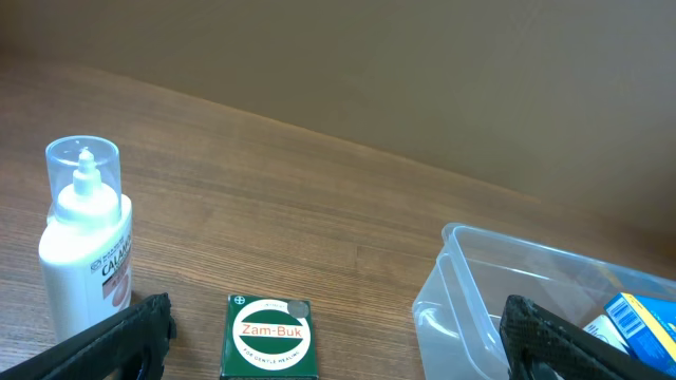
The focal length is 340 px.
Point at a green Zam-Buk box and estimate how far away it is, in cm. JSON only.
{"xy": [268, 342], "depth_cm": 23.6}
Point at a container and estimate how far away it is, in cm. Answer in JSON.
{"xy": [493, 265], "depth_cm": 31.8}
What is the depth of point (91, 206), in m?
0.165
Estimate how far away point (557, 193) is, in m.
0.686
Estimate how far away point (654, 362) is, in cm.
29.8
